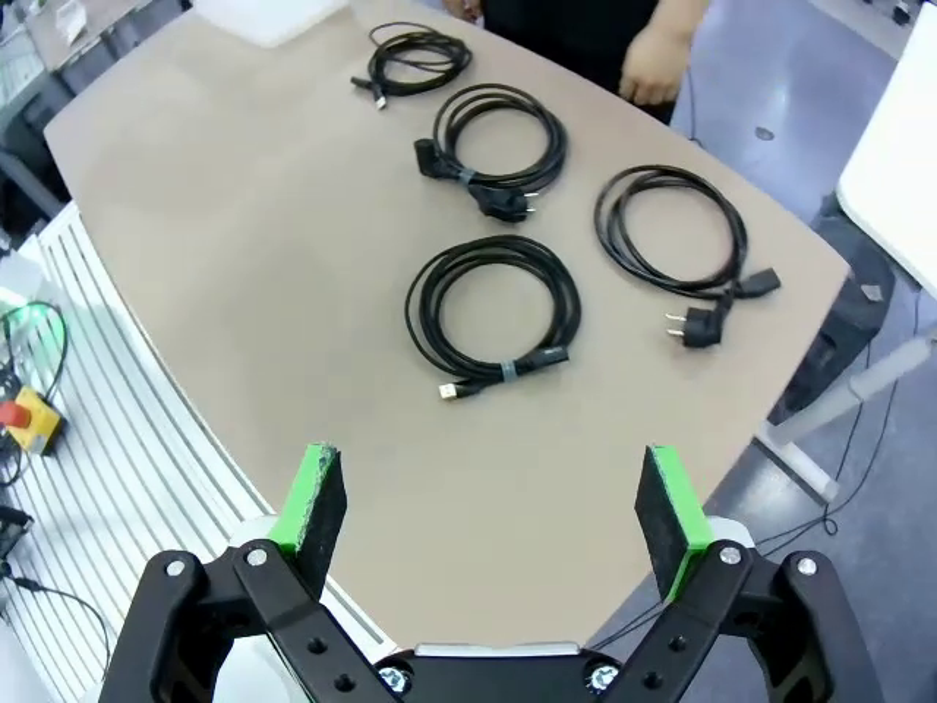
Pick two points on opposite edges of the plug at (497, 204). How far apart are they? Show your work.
Actual size ≈ 5.1 cm
Edge pixels: (480, 204), (531, 206)
Apparent size = √((531 - 480)² + (206 - 204)²) = 51 px
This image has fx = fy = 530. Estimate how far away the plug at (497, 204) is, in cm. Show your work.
Distance = focal length × actual size / apparent size = 530 × 5.1 / 51 = 53.0 cm
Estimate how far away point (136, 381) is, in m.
0.660
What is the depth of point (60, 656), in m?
0.513
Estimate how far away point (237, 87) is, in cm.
65.8
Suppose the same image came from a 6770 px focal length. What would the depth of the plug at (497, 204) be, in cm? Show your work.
Distance = focal length × actual size / apparent size = 6770 × 5.1 / 51 = 677.0 cm
